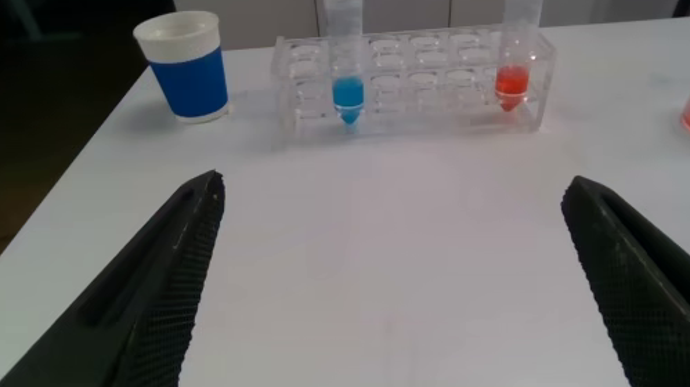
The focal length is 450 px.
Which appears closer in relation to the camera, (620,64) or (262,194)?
(262,194)

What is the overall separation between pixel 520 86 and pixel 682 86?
0.659 feet

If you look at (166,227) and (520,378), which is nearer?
(166,227)

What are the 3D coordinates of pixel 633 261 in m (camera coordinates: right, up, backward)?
(0.057, -0.014, -0.087)

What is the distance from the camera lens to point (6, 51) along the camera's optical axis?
9.731ft

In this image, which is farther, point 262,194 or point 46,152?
point 46,152

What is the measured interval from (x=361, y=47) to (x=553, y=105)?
0.668 feet

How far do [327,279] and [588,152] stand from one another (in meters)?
0.253

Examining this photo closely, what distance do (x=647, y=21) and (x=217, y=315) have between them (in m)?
0.638

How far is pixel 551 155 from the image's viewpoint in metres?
0.377

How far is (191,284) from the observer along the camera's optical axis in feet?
0.308

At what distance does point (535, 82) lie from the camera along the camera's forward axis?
15.19 inches

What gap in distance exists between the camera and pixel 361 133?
422mm

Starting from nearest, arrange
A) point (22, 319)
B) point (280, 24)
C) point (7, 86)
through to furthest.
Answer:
point (22, 319), point (280, 24), point (7, 86)

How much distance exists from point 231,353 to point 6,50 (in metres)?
3.619

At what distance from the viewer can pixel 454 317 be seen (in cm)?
26.0

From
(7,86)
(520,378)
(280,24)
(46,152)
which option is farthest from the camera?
(7,86)

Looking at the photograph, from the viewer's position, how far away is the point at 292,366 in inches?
9.58

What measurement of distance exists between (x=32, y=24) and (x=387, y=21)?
10.081 feet

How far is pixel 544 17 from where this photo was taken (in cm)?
115.8

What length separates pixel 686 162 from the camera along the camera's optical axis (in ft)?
1.172

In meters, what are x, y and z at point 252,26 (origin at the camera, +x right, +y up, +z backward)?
(-0.259, 0.467, -1.266)

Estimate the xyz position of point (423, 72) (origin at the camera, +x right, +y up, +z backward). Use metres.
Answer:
(0.067, 0.103, -0.383)
